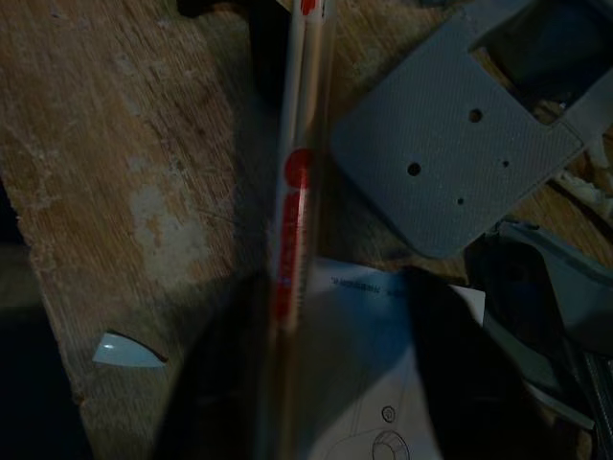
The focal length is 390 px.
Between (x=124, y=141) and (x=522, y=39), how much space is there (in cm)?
13.0

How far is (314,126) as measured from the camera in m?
0.10

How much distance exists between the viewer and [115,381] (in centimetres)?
11.9

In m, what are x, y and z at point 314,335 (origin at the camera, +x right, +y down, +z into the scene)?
(0.002, 0.031, 0.107)

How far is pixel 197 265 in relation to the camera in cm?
12.4

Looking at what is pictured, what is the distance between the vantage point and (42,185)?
0.13 m

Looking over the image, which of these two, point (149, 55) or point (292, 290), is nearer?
point (292, 290)

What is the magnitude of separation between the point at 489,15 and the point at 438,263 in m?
0.07

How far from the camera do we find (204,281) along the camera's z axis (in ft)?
0.41

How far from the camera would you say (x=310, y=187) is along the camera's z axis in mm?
103

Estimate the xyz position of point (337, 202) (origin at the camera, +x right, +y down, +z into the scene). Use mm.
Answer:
(10, -7, 123)

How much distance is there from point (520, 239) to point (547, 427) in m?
0.06

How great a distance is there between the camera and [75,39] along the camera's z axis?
135 mm

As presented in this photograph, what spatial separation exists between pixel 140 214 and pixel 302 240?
0.06 meters

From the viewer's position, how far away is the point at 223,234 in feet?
0.41

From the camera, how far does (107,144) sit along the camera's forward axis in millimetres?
130

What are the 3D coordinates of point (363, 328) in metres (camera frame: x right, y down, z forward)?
(0.016, 0.029, 0.107)

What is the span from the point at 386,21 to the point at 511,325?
0.10 metres
